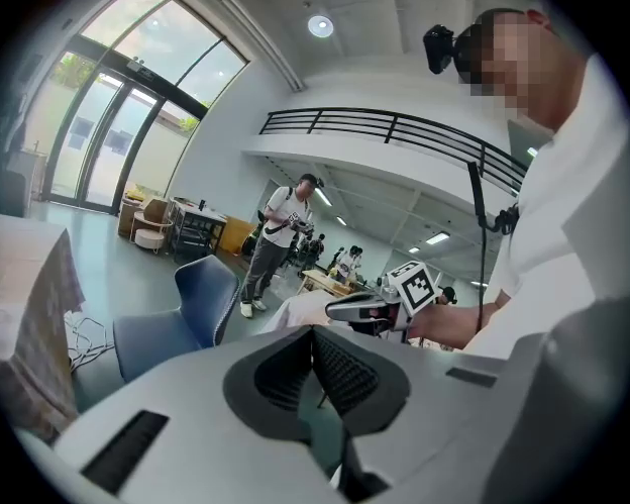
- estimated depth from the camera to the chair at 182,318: 0.63 m
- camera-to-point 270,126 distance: 3.17 m
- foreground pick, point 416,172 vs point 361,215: Point 416,172
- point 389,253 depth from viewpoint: 4.37 m
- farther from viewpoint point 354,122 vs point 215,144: Point 215,144
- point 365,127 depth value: 2.21 m
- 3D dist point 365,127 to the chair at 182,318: 3.44 m
